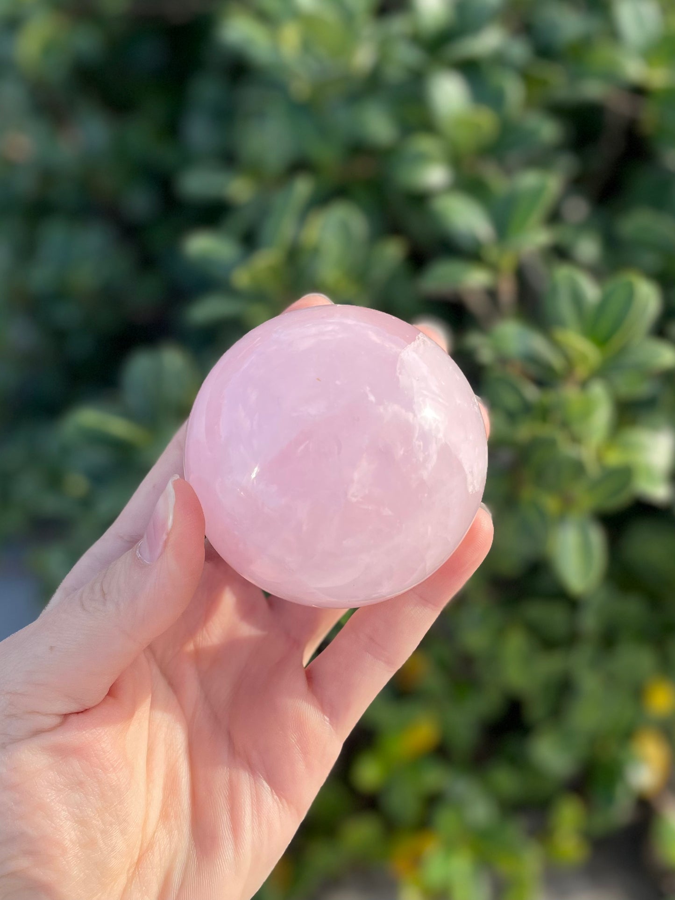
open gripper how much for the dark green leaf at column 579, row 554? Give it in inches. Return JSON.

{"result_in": 1.0}

